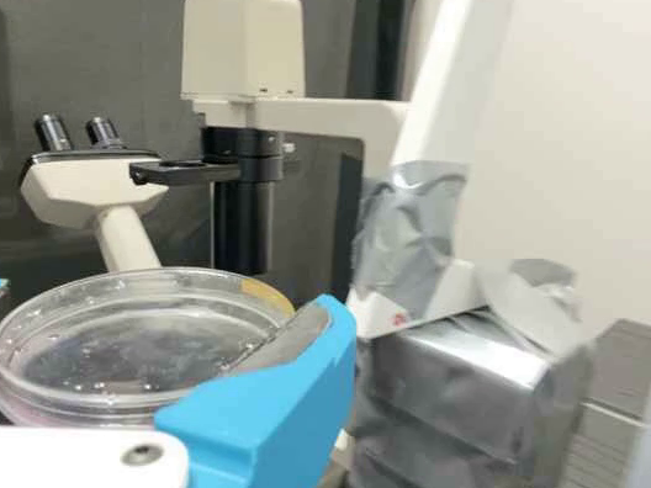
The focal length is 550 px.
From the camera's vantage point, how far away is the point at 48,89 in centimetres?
71.3

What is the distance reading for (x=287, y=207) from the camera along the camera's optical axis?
1041mm

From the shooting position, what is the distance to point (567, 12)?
845mm

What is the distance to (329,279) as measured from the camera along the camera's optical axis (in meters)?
1.177

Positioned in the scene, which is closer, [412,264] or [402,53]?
[412,264]

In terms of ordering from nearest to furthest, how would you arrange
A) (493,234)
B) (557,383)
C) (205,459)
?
(205,459), (557,383), (493,234)

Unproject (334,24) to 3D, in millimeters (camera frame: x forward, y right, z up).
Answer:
(1012, 16, 395)

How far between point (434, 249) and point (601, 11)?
71.6cm

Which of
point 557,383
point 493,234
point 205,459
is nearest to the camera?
point 205,459

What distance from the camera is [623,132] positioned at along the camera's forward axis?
2.683 feet

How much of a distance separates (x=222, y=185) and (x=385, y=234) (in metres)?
0.148

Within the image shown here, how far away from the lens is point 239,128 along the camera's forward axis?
36.4 centimetres

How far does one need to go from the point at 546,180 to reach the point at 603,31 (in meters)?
0.226

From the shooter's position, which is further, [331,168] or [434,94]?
[331,168]

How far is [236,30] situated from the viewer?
1.101ft

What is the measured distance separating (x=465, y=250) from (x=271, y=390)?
96.8 centimetres

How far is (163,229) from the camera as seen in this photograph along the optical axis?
880mm

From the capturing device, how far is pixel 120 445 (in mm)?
66

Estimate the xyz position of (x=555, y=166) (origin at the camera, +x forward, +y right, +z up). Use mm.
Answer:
(891, 363, 121)

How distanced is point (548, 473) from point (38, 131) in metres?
0.525

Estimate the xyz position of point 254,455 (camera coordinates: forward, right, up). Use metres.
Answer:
(0.069, -0.009, -0.026)

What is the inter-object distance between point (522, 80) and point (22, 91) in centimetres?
72.8

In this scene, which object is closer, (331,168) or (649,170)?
(649,170)
